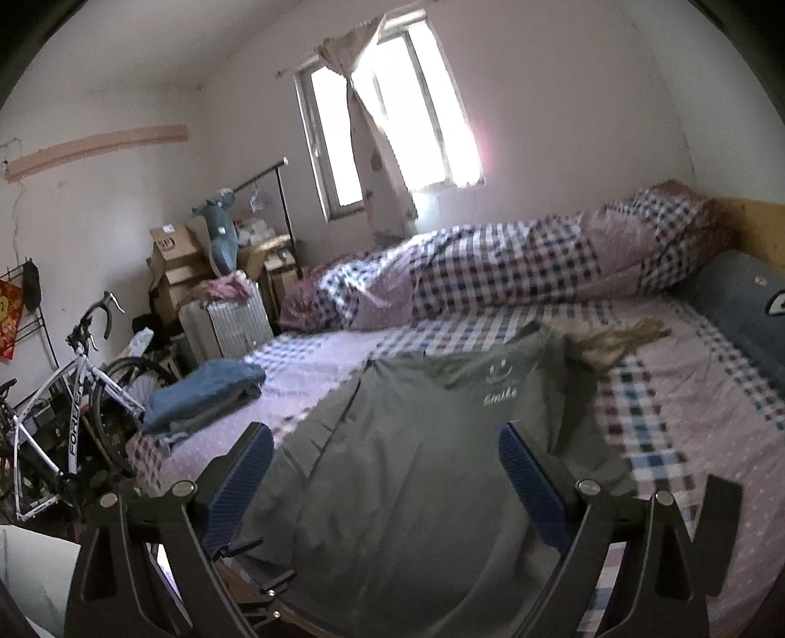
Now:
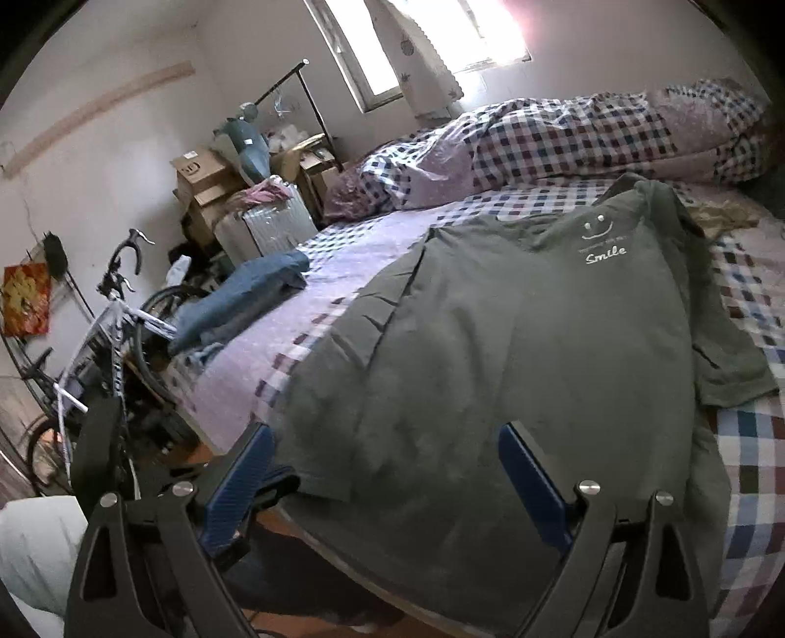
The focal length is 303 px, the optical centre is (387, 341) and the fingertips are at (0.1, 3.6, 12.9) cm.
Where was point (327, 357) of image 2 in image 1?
[280, 467]
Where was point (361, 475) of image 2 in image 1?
[302, 549]
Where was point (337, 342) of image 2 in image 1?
[287, 456]
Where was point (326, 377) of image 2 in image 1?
[278, 481]
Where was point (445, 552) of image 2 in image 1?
[358, 601]
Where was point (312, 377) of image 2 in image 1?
[268, 480]
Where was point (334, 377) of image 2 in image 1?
[284, 482]
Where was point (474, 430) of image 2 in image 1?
[377, 526]
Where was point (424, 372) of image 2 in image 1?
[348, 484]
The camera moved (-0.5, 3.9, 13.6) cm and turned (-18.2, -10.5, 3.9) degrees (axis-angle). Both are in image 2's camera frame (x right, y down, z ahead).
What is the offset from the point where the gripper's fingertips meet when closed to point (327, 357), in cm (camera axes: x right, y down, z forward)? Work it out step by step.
Same point in image 1: (280, 467)
Lens distortion: too large to triangulate
Estimated depth ≈ 34.9 cm
Right of the camera = (x − centre x) × depth / focal length = (327 − 387) × 34.9 / 303 = -6.9 cm
Down from the camera = (y − centre y) × depth / focal length = (357 − 341) × 34.9 / 303 = 1.8 cm
Offset = (right, down, depth) − fingertips = (-6.9, 1.8, 34.9) − (0.1, 3.6, 12.9) = (-7.0, -1.8, 22.0) cm
Between the fingers? no
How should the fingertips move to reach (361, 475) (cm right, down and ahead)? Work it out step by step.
Same point in image 1: (302, 549)
Lens distortion: too large to triangulate
Estimated depth ≈ 25.0 cm
Right of the camera ≈ -2.3 cm
Down from the camera ≈ 11.9 cm
Offset = (right, down, depth) − fingertips = (-2.3, 11.9, 25.0) − (0.1, 3.6, 12.9) = (-2.4, 8.3, 12.1) cm
Between the fingers? no
